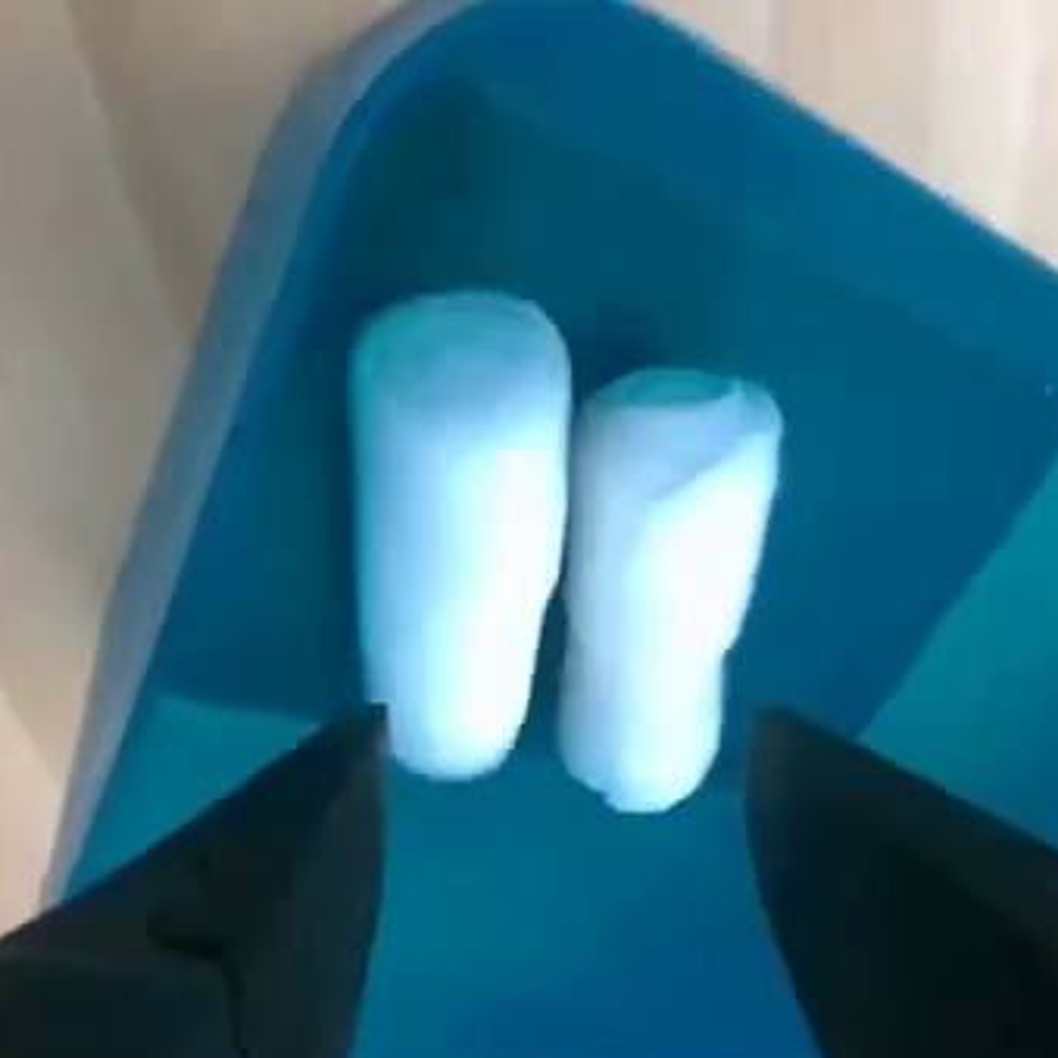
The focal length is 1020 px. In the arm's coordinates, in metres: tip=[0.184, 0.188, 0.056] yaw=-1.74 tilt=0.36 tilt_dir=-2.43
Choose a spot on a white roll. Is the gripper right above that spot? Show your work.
White roll: pixel (457, 357)
Going straight down, the gripper lands at: (515, 607)
Gap right in the picture ≈ -0.005 m
Gap up in the picture ≈ 0.032 m
Picture right, in the arm's axes = (cos(yaw), sin(yaw)) = (cos(-1.74), sin(-1.74)) = (-0.168, -0.986)
Picture up, in the arm's axes = (-sin(yaw), cos(yaw)) = (0.986, -0.168)
Move = gap right * picture right + gap up * picture up = -0.005 * (-0.168, -0.986) + 0.032 * (0.986, -0.168) = (0.032, 0.000) m
New position = tip + move = (0.184, 0.188) + (0.032, 0.000) = (0.216, 0.188) m
Distance to move = sqrt(0.032^2 + 0.000^2) = 0.032 m
Lined up (within 0.02 m)? 0.032 >= 0.02, so no
